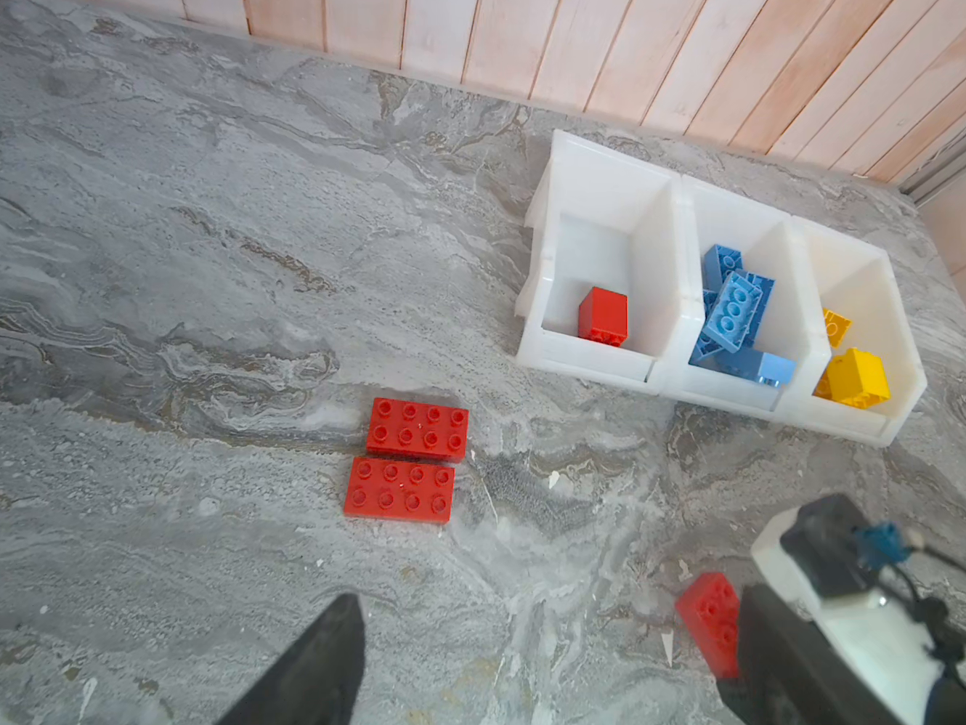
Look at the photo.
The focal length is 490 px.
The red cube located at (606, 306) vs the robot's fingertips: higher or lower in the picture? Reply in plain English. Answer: In the picture, the red cube located at (606, 306) appears higher than the robot's fingertips.
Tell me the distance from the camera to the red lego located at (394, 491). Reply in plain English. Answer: The red lego located at (394, 491) sits about 0.306 meters away.
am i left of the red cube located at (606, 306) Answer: Yes.
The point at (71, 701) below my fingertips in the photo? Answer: Yes.
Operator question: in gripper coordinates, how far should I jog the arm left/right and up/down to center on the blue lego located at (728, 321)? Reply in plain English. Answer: Aligning the claw with the blue lego located at (728, 321) in the gripper frame takes 0.152 meters to the right and 0.085 meters down.
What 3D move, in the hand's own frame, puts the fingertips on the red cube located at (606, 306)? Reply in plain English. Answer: In the end effector's frame, the offset from the fingertips to the red cube located at (606, 306) is 0.049 meters to the right, 0.072 meters down and 0.309 meters forward.
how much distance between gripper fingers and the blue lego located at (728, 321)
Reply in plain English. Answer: That's about 0.355 meters.
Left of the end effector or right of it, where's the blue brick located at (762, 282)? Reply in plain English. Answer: From what I can see, right.
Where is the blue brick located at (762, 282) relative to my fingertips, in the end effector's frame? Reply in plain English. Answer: The hand-frame displacement from the fingertips to the blue brick located at (762, 282) is 0.199 meters to the right, 0.072 meters down and 0.360 meters forward.
